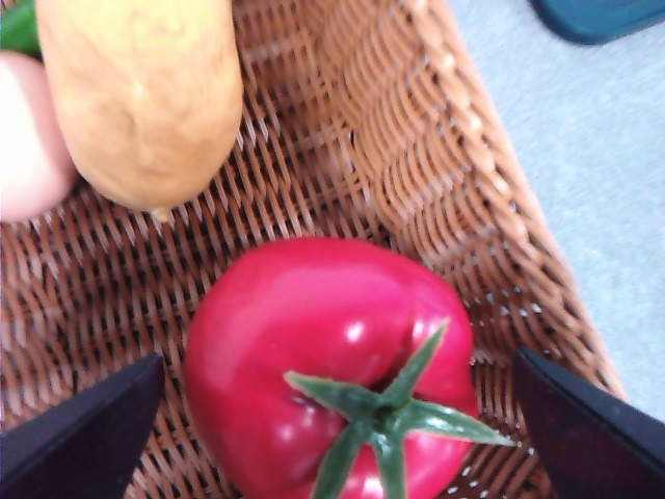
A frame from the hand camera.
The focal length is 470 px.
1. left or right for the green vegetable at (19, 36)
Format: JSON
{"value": "left"}
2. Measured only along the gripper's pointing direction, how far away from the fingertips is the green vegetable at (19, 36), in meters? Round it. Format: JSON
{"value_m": 0.08}
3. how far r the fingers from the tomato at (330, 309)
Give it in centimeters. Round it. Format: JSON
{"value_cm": 2}
